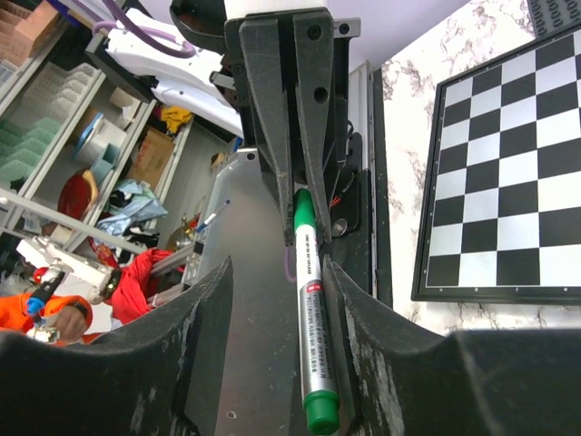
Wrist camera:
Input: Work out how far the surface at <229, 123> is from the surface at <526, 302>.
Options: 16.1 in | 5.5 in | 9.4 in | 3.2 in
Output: 16.1 in
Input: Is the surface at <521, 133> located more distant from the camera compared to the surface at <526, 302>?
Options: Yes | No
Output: Yes
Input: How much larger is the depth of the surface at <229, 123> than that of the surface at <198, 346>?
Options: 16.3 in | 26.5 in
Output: 16.3 in
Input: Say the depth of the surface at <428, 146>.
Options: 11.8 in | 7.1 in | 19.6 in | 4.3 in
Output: 19.6 in
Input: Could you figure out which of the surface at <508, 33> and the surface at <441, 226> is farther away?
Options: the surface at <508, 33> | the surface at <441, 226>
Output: the surface at <508, 33>
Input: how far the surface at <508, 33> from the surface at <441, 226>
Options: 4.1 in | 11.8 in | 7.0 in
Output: 11.8 in
